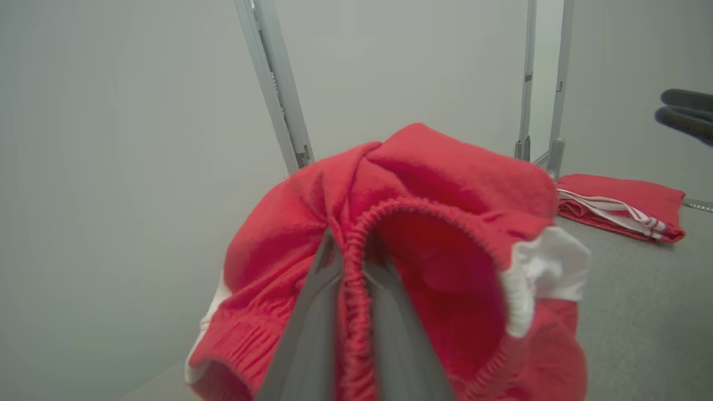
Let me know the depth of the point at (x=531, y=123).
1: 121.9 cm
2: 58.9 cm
1
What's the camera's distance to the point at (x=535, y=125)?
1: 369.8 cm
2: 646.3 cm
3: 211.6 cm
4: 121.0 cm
4
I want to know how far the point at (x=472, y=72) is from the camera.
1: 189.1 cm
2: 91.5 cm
2
